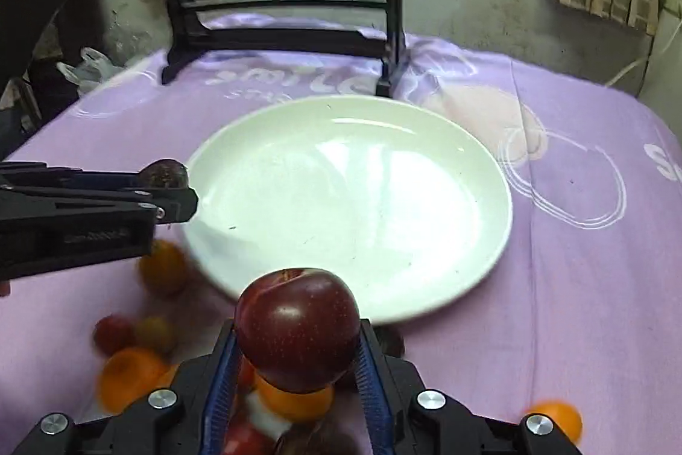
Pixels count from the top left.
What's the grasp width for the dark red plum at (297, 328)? 3.5 centimetres
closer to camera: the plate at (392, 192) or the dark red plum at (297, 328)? the dark red plum
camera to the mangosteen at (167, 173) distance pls 20.2 centimetres
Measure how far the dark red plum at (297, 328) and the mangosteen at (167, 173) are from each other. 14.2 centimetres
